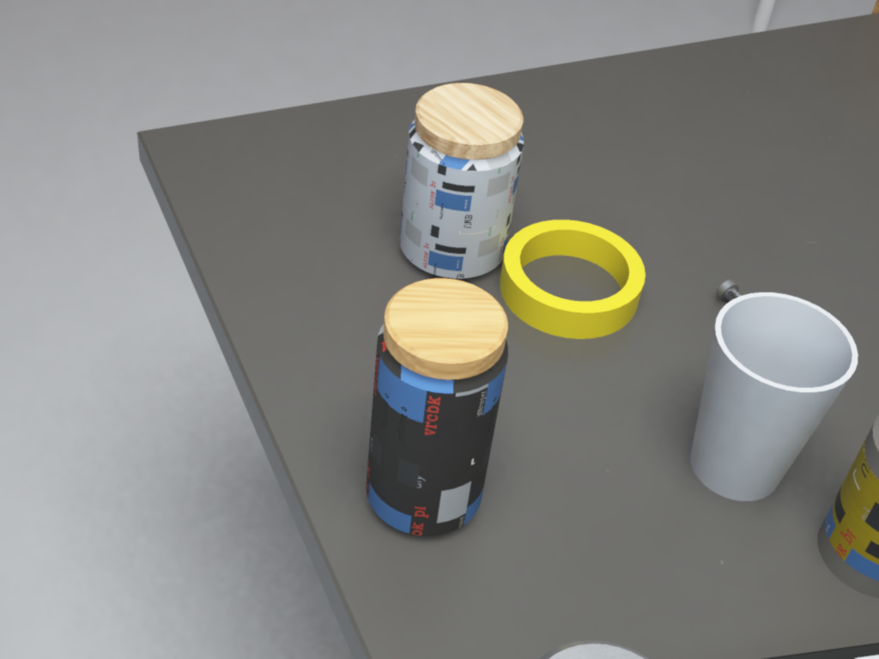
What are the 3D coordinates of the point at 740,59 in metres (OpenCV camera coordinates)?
(0.276, -0.247, 1.088)

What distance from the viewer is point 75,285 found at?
1.692 m

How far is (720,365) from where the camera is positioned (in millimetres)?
651

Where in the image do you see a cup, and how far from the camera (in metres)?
(757, 409), 0.645 metres

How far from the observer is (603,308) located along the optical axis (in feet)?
2.578

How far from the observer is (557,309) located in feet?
2.566

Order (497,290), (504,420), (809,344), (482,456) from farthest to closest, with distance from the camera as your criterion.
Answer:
1. (497,290)
2. (504,420)
3. (809,344)
4. (482,456)

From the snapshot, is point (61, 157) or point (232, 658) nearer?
point (232, 658)

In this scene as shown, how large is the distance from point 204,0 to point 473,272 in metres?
1.670

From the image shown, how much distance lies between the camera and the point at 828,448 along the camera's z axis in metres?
0.746

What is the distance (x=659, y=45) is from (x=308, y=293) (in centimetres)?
170.9

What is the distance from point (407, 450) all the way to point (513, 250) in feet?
0.808

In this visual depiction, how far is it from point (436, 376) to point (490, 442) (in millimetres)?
78

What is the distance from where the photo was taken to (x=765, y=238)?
0.897 m

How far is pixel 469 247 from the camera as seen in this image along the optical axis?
0.804 meters

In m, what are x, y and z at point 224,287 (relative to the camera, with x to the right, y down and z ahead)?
(-0.145, -0.029, 0.803)

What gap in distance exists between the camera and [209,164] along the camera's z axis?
0.900m

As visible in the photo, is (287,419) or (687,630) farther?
(287,419)
